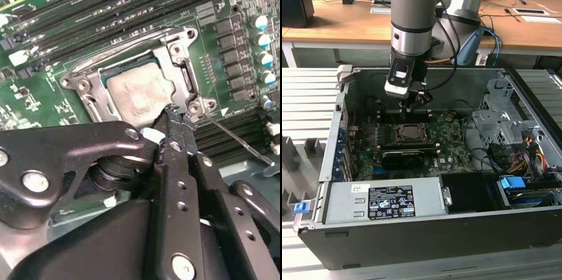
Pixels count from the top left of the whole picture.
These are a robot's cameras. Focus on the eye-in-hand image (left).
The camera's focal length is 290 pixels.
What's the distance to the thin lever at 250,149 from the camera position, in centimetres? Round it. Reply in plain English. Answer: Along the camera's viewing axis, the thin lever at 250,149 is 24 cm out.
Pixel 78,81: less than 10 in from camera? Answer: yes
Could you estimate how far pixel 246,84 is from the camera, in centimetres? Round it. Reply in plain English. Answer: The range from the camera to pixel 246,84 is 21 cm.
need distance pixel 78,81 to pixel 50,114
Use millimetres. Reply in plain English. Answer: The distance from pixel 78,81 to pixel 50,114 is 40 mm.
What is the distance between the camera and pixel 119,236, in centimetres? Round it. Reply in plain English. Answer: The distance between the lens and pixel 119,236 is 7 cm.
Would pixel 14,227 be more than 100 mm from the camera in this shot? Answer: no
